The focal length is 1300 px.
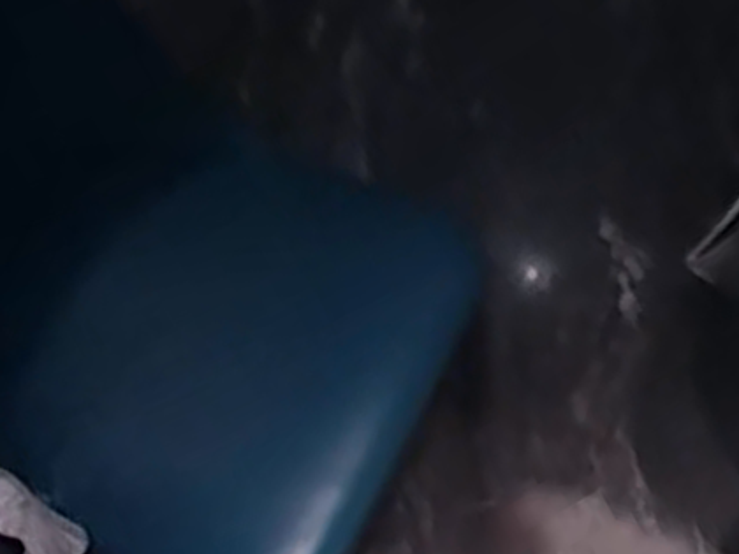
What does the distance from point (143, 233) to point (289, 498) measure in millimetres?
425

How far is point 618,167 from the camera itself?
6.350ft

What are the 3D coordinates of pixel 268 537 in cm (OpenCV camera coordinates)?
(-9.1, 23.5, 119.0)

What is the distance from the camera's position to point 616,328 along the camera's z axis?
1.761 meters

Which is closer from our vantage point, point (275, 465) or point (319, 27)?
point (275, 465)

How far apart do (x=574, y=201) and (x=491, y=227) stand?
0.142 meters

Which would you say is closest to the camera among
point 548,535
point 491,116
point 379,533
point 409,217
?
point 548,535

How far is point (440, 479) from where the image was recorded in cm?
173.8

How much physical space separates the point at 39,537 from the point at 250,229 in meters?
0.904

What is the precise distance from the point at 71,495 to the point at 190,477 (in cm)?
12.6

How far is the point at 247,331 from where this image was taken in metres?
1.363

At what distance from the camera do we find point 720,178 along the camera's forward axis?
188.1 cm

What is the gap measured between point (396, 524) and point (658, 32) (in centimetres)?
88.0

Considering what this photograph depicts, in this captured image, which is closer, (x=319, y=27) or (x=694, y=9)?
(x=319, y=27)

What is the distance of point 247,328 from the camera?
136.6 cm

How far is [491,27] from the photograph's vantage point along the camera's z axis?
2003 millimetres

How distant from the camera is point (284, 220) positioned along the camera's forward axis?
1383mm

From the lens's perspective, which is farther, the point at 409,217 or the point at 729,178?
the point at 729,178

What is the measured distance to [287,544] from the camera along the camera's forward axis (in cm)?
117.5

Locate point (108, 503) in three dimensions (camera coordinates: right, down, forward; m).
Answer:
(-0.249, 0.219, 1.288)

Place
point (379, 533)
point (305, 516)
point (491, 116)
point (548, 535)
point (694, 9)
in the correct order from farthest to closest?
point (694, 9)
point (491, 116)
point (379, 533)
point (305, 516)
point (548, 535)

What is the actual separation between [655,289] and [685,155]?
0.256m

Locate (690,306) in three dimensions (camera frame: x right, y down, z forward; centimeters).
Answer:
(44.2, 4.0, 175.9)
